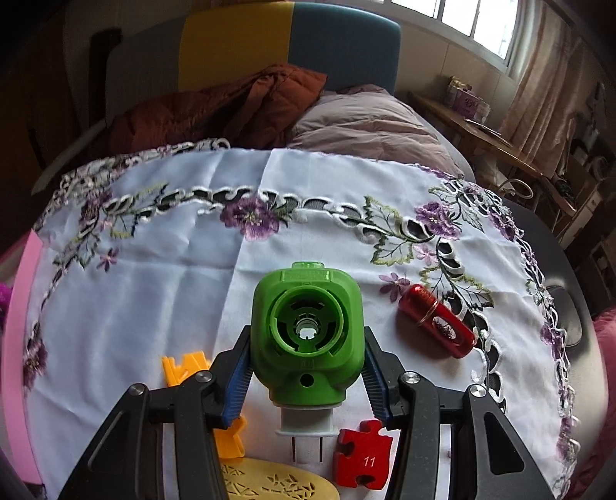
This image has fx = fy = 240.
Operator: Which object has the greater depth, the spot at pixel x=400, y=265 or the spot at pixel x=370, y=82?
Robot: the spot at pixel x=370, y=82
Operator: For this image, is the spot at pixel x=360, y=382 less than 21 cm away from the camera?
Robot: yes
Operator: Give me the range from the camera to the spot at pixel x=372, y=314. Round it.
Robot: about 17 cm
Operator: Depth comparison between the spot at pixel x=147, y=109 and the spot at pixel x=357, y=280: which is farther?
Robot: the spot at pixel x=147, y=109
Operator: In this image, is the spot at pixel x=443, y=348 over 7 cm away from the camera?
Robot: yes
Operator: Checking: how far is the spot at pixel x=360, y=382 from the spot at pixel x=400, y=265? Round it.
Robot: about 11 cm
